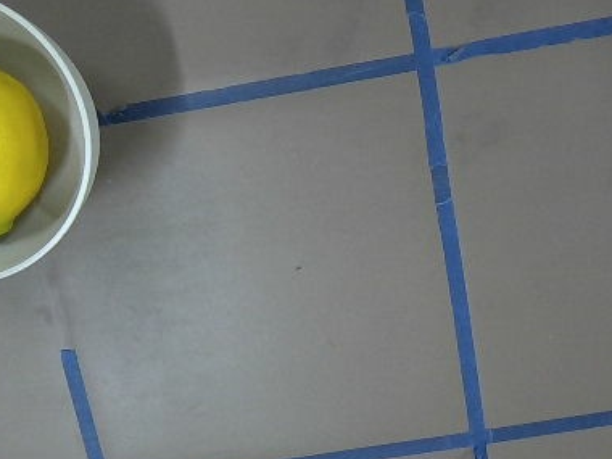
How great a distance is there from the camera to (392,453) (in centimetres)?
48.5

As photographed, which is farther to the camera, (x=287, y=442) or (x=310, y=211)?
(x=287, y=442)

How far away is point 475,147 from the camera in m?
0.44

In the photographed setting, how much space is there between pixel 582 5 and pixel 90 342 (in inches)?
14.08

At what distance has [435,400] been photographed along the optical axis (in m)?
0.47

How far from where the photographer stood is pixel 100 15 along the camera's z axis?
1.421 feet

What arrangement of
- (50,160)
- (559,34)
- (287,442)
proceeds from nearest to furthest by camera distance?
(559,34) → (50,160) → (287,442)

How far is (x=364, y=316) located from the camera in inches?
18.31

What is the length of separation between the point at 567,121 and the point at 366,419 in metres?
0.22

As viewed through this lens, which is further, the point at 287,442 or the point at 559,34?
the point at 287,442

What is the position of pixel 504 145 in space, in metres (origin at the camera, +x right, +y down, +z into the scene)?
(0.117, -0.049, 0.435)

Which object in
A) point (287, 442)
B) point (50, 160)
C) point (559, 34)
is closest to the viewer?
point (559, 34)

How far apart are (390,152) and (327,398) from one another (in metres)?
0.16

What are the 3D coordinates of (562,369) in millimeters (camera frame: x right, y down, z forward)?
(161, 88, 465)

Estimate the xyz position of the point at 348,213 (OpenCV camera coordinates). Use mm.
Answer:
(26, -10, 450)

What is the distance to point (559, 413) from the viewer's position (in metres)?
0.47

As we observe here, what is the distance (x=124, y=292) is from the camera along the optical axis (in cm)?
47.1

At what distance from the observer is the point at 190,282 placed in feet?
1.53

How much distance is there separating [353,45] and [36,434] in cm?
31.9

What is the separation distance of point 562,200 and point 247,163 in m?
0.19

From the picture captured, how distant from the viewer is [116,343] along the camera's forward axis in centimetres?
47.9

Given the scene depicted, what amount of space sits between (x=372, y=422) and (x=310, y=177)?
16.4 cm
